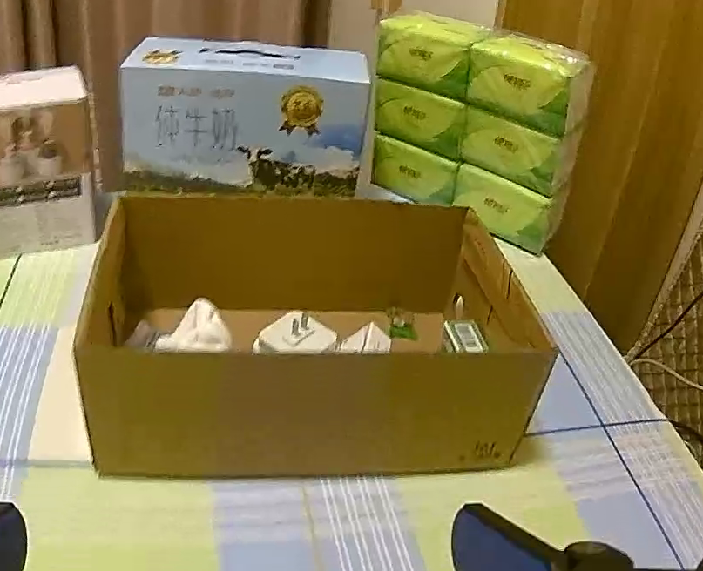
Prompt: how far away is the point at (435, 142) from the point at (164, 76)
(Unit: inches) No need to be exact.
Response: 14 inches.

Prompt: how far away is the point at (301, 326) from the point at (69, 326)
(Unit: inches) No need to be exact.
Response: 9 inches.

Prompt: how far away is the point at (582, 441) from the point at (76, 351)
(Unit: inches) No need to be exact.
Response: 17 inches.

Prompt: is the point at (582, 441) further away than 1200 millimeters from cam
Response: Nope.

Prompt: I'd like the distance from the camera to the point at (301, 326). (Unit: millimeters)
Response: 591 millimeters.

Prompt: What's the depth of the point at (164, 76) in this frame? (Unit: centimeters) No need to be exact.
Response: 66 centimeters.

